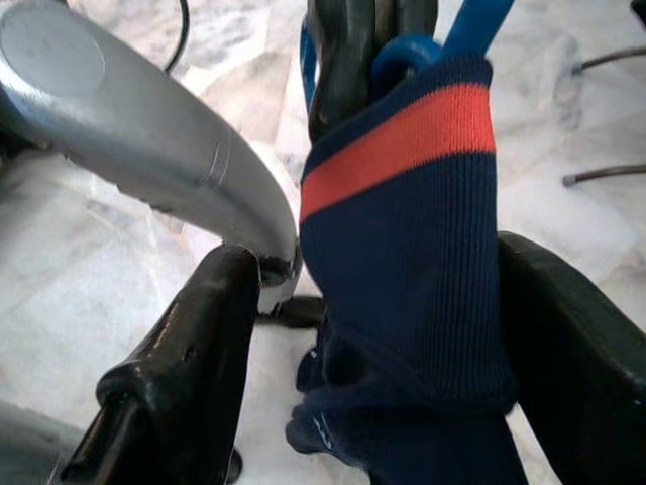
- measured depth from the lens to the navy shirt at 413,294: 3.0 inches.
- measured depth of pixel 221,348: 2.6 inches.
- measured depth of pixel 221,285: 3.0 inches.
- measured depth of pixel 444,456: 2.9 inches.
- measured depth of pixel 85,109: 9.3 inches.
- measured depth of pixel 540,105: 41.5 inches.
